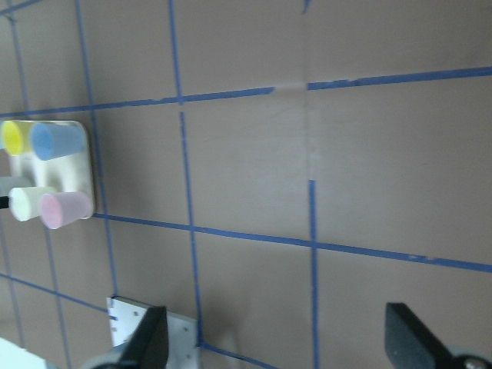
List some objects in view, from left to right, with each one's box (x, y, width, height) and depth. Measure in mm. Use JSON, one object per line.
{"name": "gray plastic cup", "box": [0, 176, 32, 20], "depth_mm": 863}
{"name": "yellow plastic cup", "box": [2, 121, 33, 35], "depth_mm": 782}
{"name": "gray plastic cup", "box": [9, 187, 47, 34], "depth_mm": 796}
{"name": "white tray", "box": [9, 121, 86, 98], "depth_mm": 826}
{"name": "blue plastic cup", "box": [30, 123, 55, 38], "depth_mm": 734}
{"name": "pink plastic cup", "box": [40, 191, 53, 38], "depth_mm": 739}

